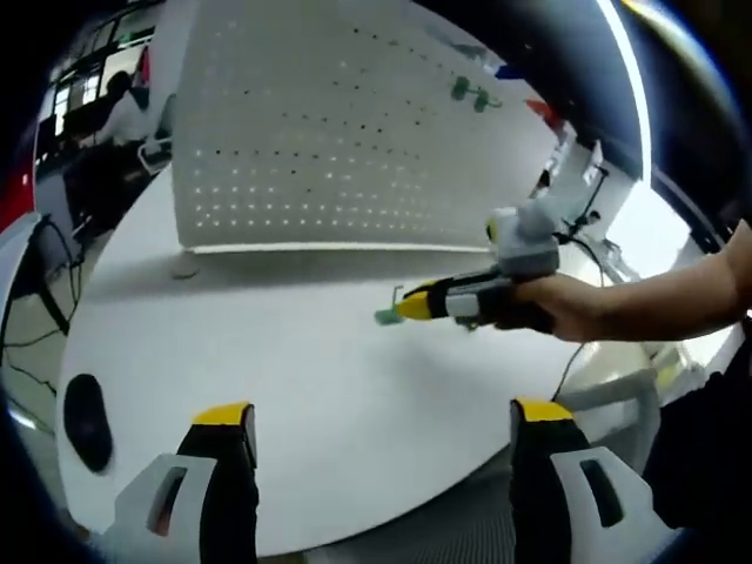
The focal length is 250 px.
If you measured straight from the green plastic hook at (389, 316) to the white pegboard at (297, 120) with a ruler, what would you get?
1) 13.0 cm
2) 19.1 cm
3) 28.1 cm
3)
